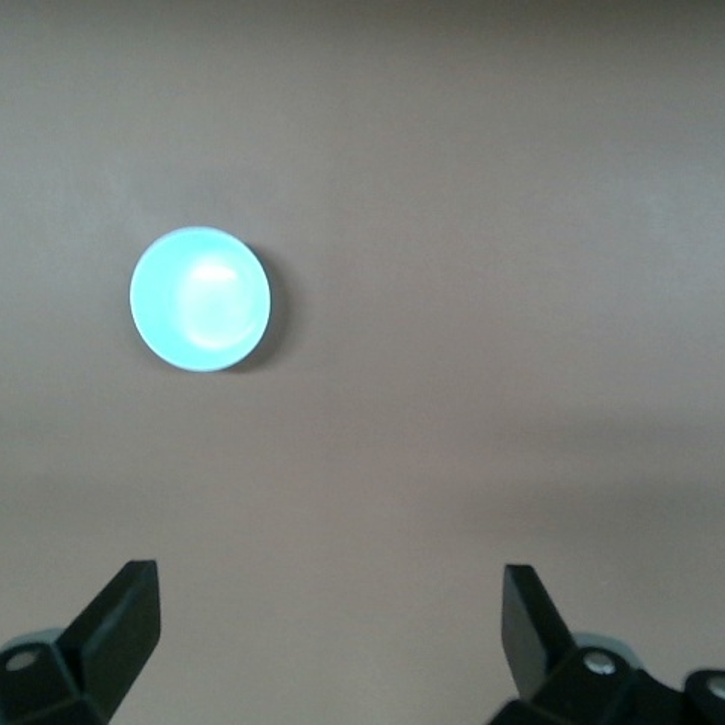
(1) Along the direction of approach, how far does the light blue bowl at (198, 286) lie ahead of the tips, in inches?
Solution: 15 in forward.
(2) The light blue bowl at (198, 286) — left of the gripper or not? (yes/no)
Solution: yes
